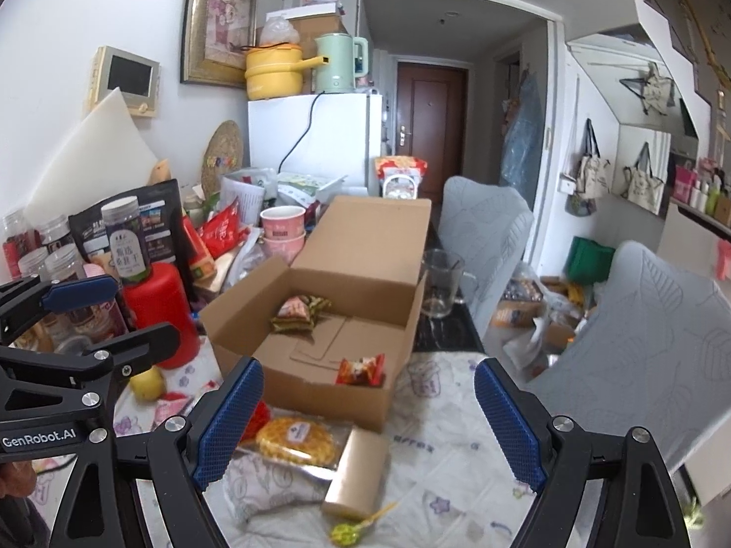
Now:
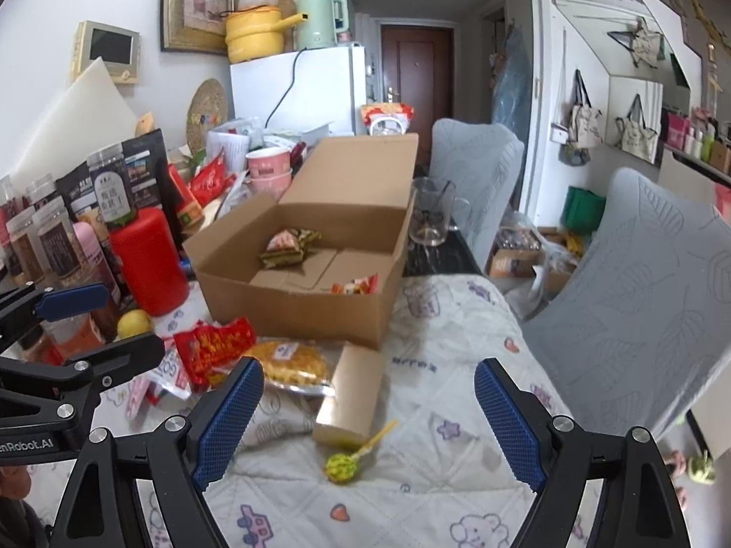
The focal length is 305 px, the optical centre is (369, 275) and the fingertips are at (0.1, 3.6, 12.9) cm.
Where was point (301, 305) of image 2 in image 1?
[314, 392]
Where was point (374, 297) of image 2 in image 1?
[383, 392]
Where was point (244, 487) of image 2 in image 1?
[256, 544]
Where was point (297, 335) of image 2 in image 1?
[307, 411]
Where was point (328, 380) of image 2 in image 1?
[336, 462]
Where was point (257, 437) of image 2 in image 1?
[270, 504]
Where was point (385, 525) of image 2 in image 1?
out of view
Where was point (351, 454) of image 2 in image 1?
[354, 525]
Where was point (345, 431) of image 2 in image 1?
[350, 509]
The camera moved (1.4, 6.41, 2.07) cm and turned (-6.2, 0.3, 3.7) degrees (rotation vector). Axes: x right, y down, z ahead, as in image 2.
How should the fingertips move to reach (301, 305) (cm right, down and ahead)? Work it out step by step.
Same point in image 1: (314, 392)
Lens distortion: too large to triangulate
Depth by eye ≈ 29.9 cm
Right of the camera = (x - centre x) × depth / focal length = (301 - 369) × 29.9 / 305 = -6.7 cm
Down from the camera = (y - centre y) × depth / focal length = (305 - 275) × 29.9 / 305 = 2.9 cm
Offset = (right, down, depth) - fingertips = (-6.7, 2.9, 29.9) - (0.1, 3.6, 12.9) = (-6.8, -0.7, 17.0) cm
Between the fingers? no
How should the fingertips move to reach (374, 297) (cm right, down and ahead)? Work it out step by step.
Same point in image 1: (383, 392)
Lens distortion: too large to triangulate
Depth by eye ≈ 28.3 cm
Right of the camera = (x - centre x) × depth / focal length = (374 - 369) × 28.3 / 305 = 0.5 cm
Down from the camera = (y - centre y) × depth / focal length = (297 - 275) × 28.3 / 305 = 2.0 cm
Offset = (right, down, depth) - fingertips = (0.5, 2.0, 28.3) - (0.1, 3.6, 12.9) = (0.4, -1.6, 15.4) cm
Between the fingers? no
